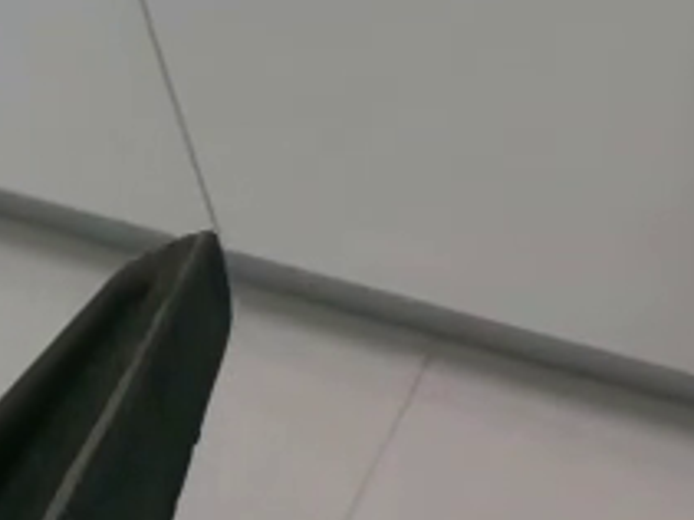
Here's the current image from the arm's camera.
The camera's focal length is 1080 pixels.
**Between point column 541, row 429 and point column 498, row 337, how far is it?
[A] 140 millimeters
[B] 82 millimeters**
B

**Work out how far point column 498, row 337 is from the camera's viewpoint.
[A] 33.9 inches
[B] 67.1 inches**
A

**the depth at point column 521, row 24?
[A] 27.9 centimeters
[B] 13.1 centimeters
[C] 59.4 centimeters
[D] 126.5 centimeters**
C

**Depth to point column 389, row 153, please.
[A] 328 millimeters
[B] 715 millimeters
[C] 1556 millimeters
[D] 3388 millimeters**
B

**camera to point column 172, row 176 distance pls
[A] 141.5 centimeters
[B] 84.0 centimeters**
B

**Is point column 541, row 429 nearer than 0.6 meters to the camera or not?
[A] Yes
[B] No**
B

